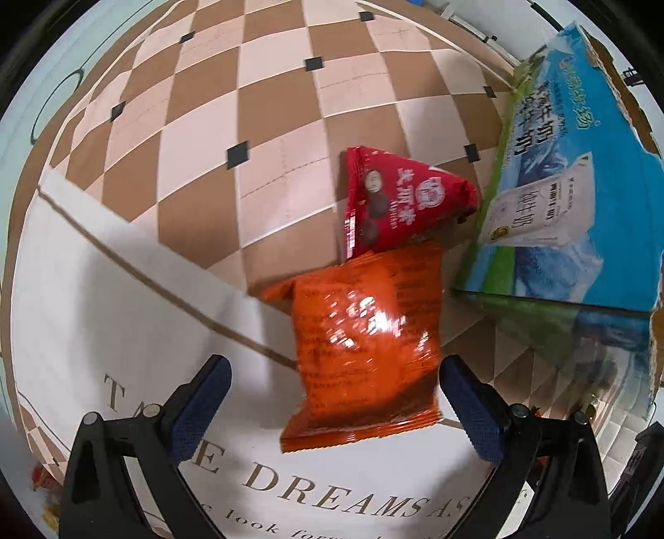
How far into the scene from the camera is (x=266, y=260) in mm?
122

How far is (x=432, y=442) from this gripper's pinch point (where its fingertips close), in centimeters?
10.2

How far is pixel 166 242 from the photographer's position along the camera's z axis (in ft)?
0.37

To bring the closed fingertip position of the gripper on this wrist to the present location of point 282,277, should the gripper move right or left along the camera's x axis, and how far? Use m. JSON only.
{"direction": "left", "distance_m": 0.024}

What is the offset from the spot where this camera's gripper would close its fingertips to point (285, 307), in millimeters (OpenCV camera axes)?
(-23, -22, -8)

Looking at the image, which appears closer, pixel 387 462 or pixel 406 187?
pixel 406 187

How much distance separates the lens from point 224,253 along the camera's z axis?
0.12 metres

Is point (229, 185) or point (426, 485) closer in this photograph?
point (229, 185)

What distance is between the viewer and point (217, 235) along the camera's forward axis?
118 mm

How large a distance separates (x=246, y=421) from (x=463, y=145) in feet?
0.71

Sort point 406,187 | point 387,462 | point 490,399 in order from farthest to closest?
point 387,462
point 406,187
point 490,399

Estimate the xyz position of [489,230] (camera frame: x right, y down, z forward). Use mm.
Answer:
(89, -29, 123)

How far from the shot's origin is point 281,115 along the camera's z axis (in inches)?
4.70

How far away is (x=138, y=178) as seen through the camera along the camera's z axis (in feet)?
0.36

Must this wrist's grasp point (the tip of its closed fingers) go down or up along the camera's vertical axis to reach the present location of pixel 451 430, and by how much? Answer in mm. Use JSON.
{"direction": "down", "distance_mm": 69}

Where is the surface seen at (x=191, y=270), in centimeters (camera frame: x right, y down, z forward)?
(-7.2, -0.6, 11.7)

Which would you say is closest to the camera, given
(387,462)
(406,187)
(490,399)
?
(490,399)

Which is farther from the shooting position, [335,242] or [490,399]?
[335,242]

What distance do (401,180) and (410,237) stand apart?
2.8 centimetres

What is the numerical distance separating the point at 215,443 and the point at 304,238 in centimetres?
13.3

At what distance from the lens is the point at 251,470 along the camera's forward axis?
0.12m

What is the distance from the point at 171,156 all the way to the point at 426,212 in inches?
5.61

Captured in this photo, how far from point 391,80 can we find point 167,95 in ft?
0.49

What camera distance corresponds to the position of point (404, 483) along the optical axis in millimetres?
138

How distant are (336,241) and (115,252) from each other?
130 millimetres

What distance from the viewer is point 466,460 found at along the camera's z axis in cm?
14.6

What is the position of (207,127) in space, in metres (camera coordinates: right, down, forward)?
(-0.072, -0.089, 0.114)
